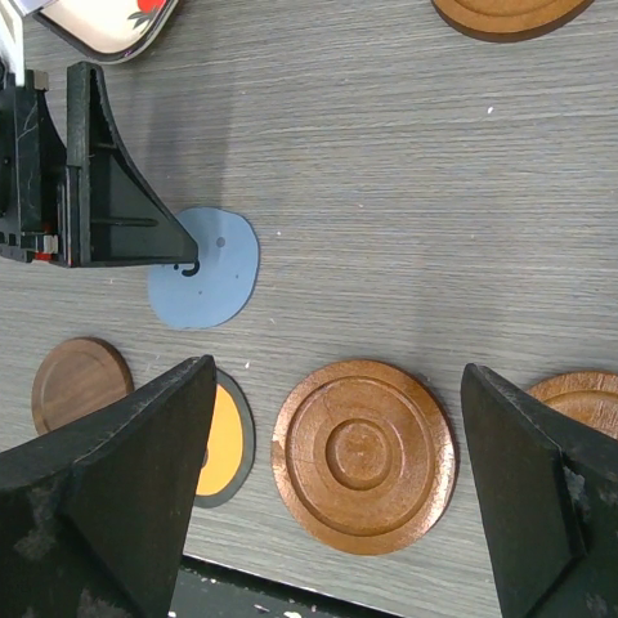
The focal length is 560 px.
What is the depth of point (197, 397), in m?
0.136
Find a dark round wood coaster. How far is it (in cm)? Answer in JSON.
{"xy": [85, 379], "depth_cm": 39.2}
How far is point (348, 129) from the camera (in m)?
0.344
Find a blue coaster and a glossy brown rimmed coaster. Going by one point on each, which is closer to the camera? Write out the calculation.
Blue coaster: pixel (198, 301), depth ≈ 37.0 cm
Glossy brown rimmed coaster: pixel (362, 434), depth ≈ 31.9 cm
Depths: 31.9 < 37.0
Answer: glossy brown rimmed coaster
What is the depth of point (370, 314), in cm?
32.9
